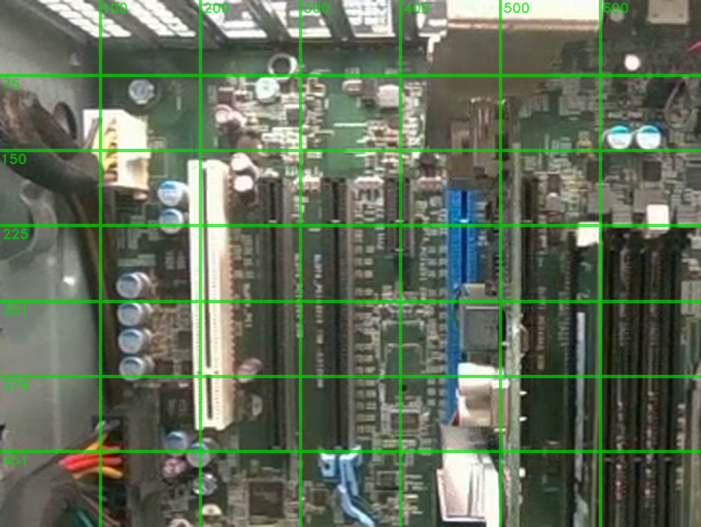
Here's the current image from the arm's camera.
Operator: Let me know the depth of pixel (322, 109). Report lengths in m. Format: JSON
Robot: {"estimate_m": 0.257}
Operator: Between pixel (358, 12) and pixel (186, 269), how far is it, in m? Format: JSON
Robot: {"estimate_m": 0.100}
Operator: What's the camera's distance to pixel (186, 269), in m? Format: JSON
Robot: {"estimate_m": 0.261}
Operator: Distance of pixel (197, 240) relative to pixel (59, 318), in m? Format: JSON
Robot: {"estimate_m": 0.048}
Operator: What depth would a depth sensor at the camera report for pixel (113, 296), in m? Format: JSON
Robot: {"estimate_m": 0.261}
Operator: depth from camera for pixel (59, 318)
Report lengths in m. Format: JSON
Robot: {"estimate_m": 0.242}
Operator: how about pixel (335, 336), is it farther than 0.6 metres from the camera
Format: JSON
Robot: {"estimate": false}
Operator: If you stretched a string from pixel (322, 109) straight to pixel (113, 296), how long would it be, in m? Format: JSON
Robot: {"estimate_m": 0.093}
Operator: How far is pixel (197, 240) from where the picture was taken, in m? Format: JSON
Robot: {"estimate_m": 0.250}
